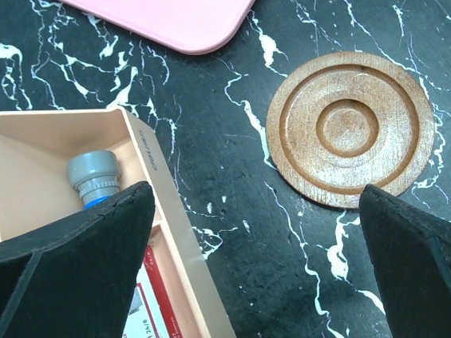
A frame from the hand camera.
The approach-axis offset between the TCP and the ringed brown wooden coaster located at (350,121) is 8 cm.
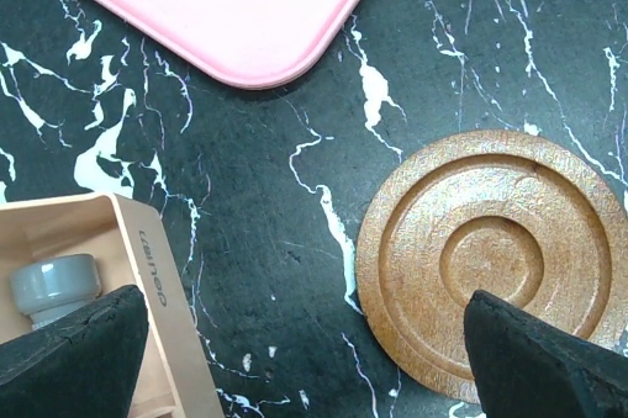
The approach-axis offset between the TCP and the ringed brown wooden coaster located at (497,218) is 6 cm.
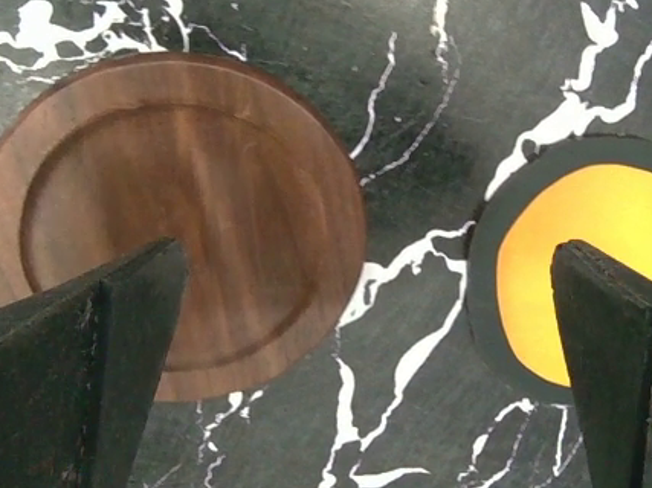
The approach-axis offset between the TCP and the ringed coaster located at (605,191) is 3 cm.
